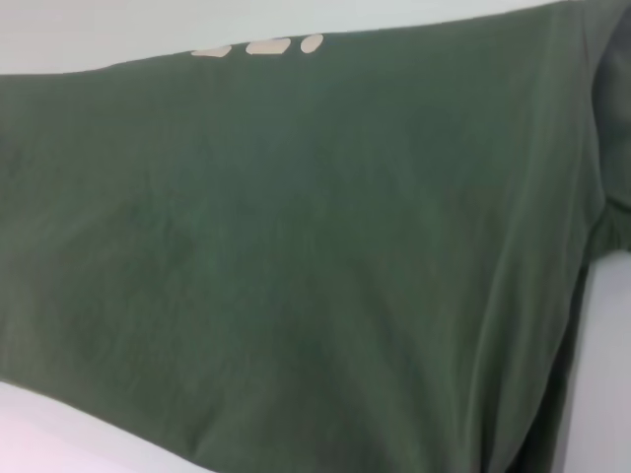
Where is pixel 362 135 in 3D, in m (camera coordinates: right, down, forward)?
(0.022, -0.056, 0.324)

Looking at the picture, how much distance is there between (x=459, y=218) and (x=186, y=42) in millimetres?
278

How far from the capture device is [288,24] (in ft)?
1.350

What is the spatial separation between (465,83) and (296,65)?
0.111 meters

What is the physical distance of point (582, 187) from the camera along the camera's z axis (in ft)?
0.860

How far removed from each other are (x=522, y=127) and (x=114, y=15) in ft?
1.306

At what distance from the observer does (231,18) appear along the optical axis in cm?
44.7

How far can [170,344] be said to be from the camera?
312mm

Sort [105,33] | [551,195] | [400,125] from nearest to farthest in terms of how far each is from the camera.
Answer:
[551,195] < [400,125] < [105,33]

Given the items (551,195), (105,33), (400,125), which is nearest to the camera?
(551,195)

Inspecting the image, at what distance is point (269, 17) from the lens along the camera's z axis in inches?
16.76

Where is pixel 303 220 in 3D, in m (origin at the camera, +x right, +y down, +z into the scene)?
(-0.009, -0.010, 0.315)

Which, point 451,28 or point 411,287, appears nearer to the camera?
point 411,287

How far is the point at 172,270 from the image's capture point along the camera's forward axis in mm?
337

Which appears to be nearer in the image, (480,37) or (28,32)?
(480,37)

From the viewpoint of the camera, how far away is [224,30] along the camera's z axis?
1.453 feet

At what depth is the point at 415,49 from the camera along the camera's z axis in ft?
1.106

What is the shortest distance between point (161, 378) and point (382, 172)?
6.04 inches

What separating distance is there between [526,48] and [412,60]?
0.060 m

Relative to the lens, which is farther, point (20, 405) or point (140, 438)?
point (20, 405)

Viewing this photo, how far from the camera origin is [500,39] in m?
0.316

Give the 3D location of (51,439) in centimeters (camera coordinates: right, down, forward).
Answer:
(-14.0, 10.5, 31.5)
